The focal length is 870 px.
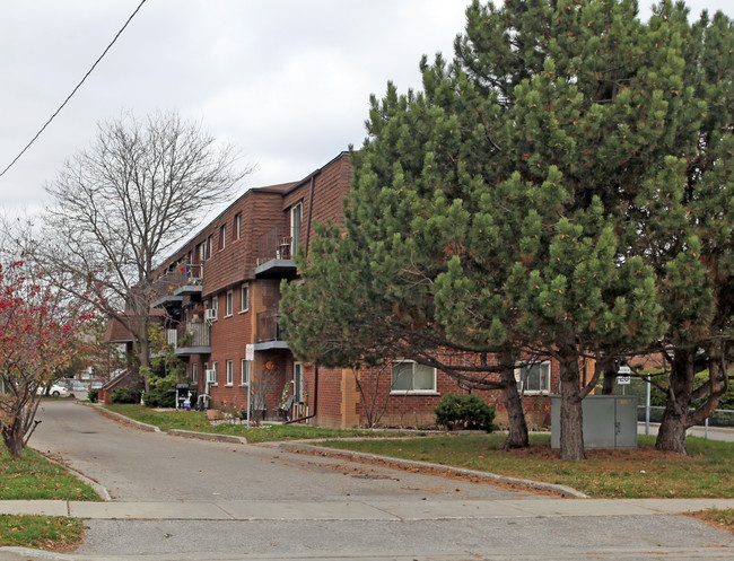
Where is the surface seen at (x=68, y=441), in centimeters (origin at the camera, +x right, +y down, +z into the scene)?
(-789, 427, 2309)

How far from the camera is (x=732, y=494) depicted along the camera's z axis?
41.0 feet

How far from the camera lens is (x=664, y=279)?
1354cm

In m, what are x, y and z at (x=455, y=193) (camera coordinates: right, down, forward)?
(1.57, -1.54, 15.48)

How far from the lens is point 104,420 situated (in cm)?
3588

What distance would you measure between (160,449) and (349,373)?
22.0ft

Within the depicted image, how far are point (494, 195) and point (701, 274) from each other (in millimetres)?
3441

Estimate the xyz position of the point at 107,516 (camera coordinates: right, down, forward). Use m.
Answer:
(-2.97, 2.70, 10.02)

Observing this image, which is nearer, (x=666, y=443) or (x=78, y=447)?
(x=666, y=443)

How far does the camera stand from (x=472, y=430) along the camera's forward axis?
81.4 ft

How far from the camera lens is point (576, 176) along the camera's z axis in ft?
47.4

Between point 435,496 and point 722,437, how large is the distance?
16.9 meters

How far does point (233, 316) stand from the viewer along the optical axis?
35062mm

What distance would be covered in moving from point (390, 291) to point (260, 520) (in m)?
5.83

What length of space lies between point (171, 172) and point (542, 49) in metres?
26.5

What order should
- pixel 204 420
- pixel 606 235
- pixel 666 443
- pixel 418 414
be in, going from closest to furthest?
pixel 606 235 < pixel 666 443 < pixel 418 414 < pixel 204 420

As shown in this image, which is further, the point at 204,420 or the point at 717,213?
the point at 204,420

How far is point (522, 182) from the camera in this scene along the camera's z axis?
48.0ft

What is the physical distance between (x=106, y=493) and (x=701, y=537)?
24.8 ft

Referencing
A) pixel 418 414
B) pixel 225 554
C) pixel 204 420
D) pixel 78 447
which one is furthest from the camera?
pixel 204 420

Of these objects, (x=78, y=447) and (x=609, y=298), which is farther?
(x=78, y=447)

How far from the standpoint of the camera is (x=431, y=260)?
47.9 feet

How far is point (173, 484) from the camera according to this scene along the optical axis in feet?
44.2
